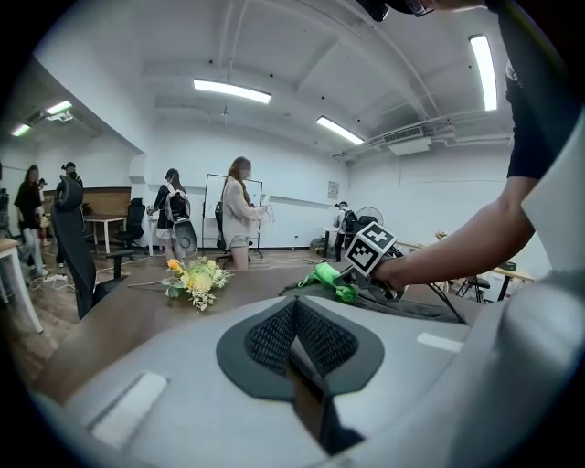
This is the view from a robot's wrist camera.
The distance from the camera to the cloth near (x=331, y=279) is 0.38 m.
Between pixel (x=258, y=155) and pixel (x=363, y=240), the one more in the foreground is pixel (x=363, y=240).
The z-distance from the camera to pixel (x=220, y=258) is 2.44 m.
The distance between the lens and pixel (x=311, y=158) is 3.64 m.
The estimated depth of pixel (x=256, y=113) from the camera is 2.42 m.
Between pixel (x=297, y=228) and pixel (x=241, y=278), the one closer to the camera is pixel (x=241, y=278).
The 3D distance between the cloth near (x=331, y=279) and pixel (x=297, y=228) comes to 3.46 m.
